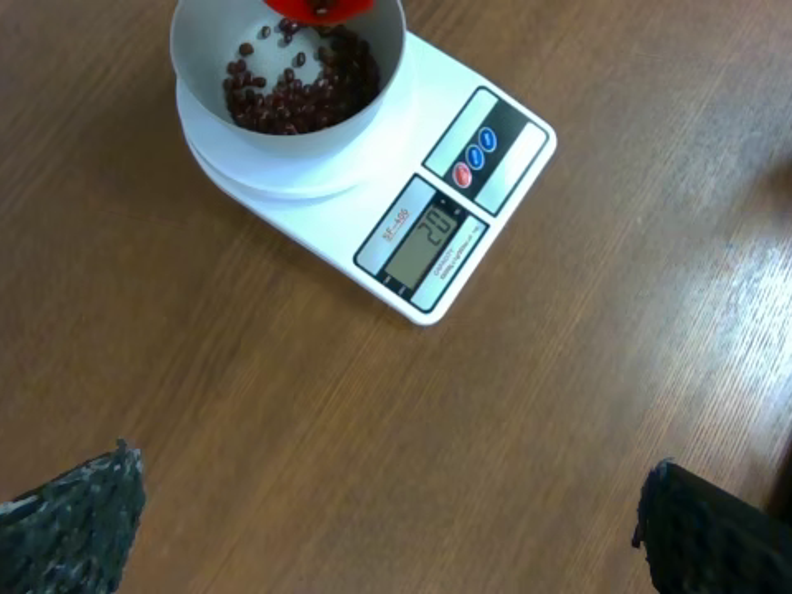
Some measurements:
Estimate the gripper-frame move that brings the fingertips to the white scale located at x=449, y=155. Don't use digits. right: thirty millimetres / up: six millimetres / forward: two hundred sixty-two millimetres
